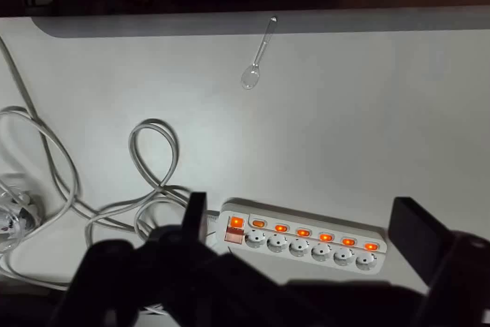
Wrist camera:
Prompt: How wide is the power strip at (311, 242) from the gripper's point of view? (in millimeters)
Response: I'd say 92 millimeters.

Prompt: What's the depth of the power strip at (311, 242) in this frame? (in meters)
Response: About 0.636 meters.

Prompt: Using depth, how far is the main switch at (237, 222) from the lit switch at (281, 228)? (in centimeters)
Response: Roughly 8.2 centimeters.

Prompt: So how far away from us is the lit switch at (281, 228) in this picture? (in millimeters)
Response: It's 631 millimeters away.

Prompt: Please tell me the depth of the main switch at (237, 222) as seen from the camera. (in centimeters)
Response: It's roughly 63.4 centimeters from the lens.

